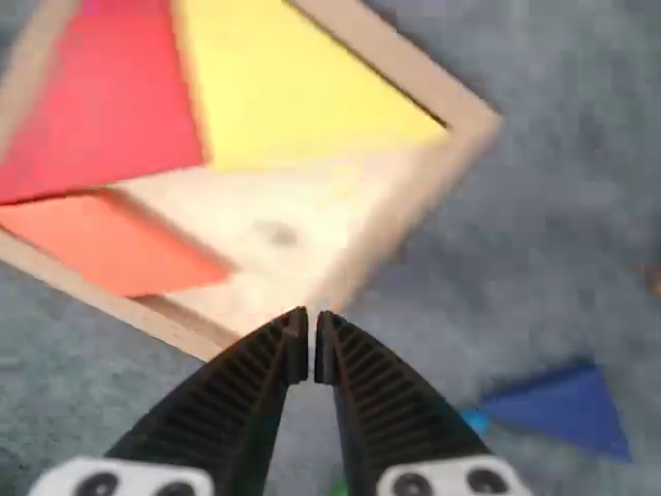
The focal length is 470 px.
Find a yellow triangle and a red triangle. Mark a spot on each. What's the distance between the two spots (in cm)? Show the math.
Yellow triangle: pixel (283, 95), depth: about 13.3 cm
Red triangle: pixel (108, 119), depth: about 13.4 cm
Offset across the image: about 5.0 cm
Depth offset = 13.4 - 13.3 = 0.1 cm
Straight-line distance = sqrt(offset across the image^2 + depth offset^2) = sqrt(5.0^2 + 0.1^2) = 5.0 cm
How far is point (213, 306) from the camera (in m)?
0.163
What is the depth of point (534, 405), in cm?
17.9
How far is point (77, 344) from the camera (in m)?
0.173
